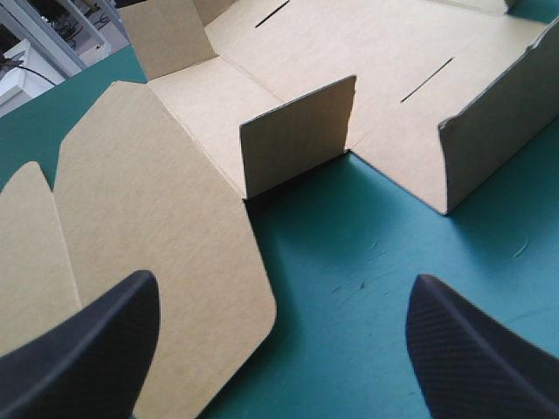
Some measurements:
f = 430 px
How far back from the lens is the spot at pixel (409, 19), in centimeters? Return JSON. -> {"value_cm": 43.3}
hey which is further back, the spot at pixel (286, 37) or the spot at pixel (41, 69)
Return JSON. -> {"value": "spot at pixel (41, 69)"}
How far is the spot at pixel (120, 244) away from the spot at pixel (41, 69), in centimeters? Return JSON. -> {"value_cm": 104.1}
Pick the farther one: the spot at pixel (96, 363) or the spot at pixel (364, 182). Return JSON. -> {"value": "spot at pixel (364, 182)"}
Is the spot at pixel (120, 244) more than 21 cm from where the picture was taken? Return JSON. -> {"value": true}
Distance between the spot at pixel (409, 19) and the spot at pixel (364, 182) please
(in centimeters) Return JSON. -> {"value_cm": 20.3}
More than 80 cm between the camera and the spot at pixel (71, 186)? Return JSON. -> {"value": false}
